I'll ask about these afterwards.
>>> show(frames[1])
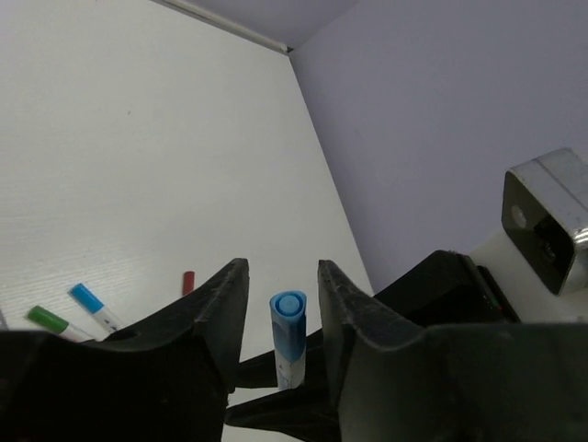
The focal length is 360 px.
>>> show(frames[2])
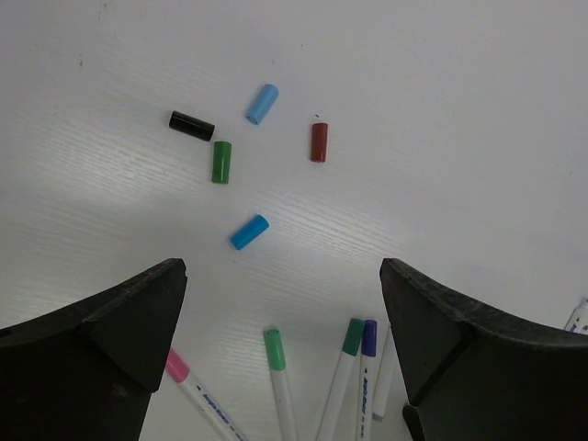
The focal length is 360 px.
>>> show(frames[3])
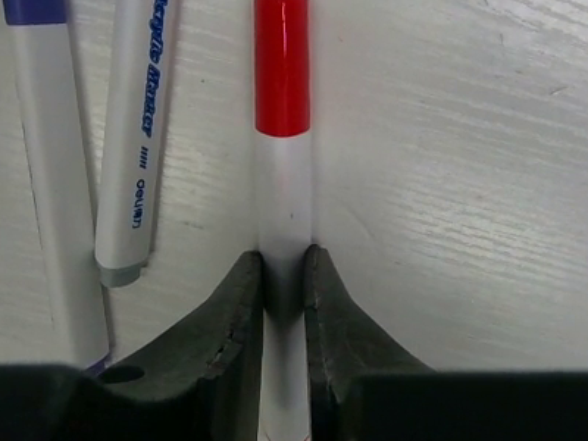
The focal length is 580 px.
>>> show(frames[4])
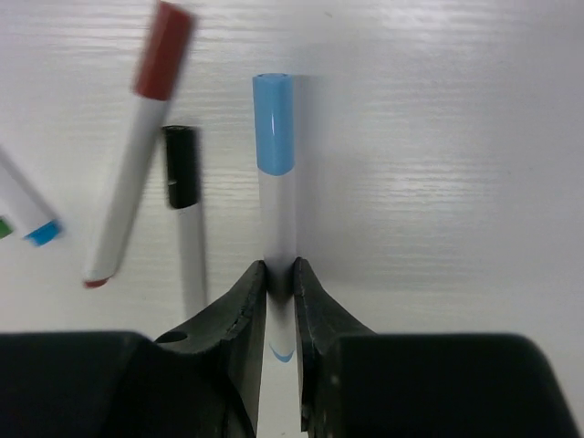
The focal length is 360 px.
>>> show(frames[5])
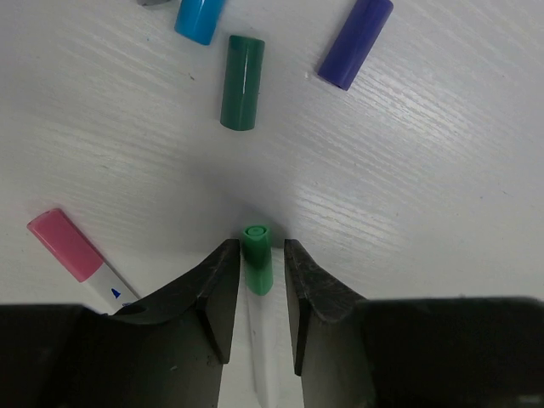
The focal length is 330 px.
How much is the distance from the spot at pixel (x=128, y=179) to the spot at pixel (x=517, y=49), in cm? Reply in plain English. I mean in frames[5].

Straight-line distance, the spot at pixel (x=128, y=179) to the spot at pixel (x=517, y=49): 15.8 centimeters.

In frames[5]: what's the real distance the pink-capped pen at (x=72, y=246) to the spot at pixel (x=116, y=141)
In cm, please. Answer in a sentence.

distance from the pink-capped pen at (x=72, y=246) to the spot at pixel (x=116, y=141) is roughly 4.8 centimeters

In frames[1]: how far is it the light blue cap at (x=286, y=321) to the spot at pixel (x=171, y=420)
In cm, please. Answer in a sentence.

Measured in 3D, the distance from the light blue cap at (x=286, y=321) to the spot at pixel (x=171, y=420) is 6.2 centimeters.

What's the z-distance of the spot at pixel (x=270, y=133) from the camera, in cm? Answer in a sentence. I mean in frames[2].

The distance from the camera to the spot at pixel (x=270, y=133) is 28.0 centimeters.

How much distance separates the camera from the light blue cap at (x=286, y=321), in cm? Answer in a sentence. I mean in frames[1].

The estimated depth of the light blue cap at (x=286, y=321) from the camera is 12.4 centimeters.

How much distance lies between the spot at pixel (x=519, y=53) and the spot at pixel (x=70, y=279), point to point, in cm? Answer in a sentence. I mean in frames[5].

The Euclidean distance from the spot at pixel (x=519, y=53) to the spot at pixel (x=70, y=279) measures 20.7 centimeters.

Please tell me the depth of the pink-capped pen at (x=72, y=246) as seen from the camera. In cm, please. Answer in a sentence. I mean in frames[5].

Along the camera's viewing axis, the pink-capped pen at (x=72, y=246) is 13.4 centimeters out.

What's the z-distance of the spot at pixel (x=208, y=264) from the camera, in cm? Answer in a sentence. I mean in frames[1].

The distance from the camera to the spot at pixel (x=208, y=264) comes out to 46.4 centimeters.

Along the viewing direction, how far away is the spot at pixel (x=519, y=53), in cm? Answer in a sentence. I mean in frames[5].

The camera is separated from the spot at pixel (x=519, y=53) by 12.6 centimeters.

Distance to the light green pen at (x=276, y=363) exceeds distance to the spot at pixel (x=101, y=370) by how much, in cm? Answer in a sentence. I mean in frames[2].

Seen from the camera, the light green pen at (x=276, y=363) lies further off than the spot at pixel (x=101, y=370) by about 20.1 centimeters.

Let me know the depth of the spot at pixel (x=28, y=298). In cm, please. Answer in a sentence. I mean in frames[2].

Relative to the camera, the spot at pixel (x=28, y=298) sits at a depth of 23.0 centimeters.

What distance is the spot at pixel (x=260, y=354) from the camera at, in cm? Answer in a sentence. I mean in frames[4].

The depth of the spot at pixel (x=260, y=354) is 11.6 centimeters.

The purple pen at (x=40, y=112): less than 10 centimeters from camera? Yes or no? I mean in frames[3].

no

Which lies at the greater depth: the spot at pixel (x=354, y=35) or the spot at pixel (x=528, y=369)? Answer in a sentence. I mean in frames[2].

Comparing the spot at pixel (x=528, y=369) and the spot at pixel (x=354, y=35), the more distant object is the spot at pixel (x=354, y=35).

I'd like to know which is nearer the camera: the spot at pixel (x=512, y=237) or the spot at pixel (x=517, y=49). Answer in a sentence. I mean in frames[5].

Between the spot at pixel (x=512, y=237) and the spot at pixel (x=517, y=49), the lens is nearest to the spot at pixel (x=517, y=49).

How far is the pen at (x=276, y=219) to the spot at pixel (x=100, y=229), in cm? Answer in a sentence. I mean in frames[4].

From the pen at (x=276, y=219) to the spot at pixel (x=100, y=229) it is 8.2 centimeters.

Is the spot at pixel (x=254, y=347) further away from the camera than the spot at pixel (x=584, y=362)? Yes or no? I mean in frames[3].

no

